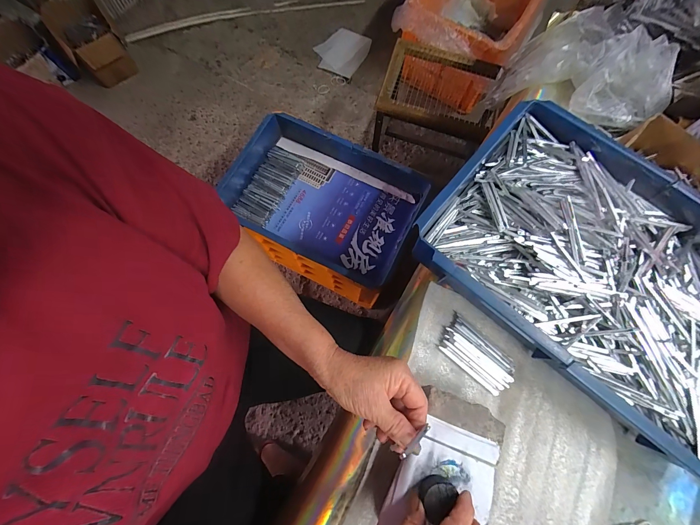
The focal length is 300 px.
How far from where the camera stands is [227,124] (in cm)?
101.9

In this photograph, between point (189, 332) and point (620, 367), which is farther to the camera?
point (620, 367)

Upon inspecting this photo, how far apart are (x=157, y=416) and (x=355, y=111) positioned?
3.588 feet

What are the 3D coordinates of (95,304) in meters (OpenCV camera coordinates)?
(-0.149, 0.025, 0.175)

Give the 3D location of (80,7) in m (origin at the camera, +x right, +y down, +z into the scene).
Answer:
(-0.798, -0.756, 0.889)

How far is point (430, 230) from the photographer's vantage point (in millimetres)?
395

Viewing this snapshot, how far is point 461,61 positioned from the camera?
2.544 ft

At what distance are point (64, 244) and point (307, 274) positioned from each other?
29.21 inches

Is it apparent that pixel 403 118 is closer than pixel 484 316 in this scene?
No

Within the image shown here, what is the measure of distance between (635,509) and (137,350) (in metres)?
0.539

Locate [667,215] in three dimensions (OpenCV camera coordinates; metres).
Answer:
(0.415, -0.062, 0.393)

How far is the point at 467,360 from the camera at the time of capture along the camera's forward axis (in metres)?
0.378

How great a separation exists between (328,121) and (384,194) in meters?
0.501

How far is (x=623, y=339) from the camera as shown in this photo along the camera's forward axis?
35.0cm

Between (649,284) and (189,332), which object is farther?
(649,284)

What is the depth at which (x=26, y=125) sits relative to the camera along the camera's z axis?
0.482 feet

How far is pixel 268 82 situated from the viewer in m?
1.047

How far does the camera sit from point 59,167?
0.515 feet

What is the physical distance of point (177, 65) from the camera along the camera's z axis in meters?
1.027

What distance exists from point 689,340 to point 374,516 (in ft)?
1.360

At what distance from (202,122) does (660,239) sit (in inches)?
46.12

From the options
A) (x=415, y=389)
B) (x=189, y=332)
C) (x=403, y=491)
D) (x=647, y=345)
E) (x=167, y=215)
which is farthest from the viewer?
(x=647, y=345)

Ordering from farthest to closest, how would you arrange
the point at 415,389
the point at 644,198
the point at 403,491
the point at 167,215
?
the point at 644,198, the point at 403,491, the point at 415,389, the point at 167,215
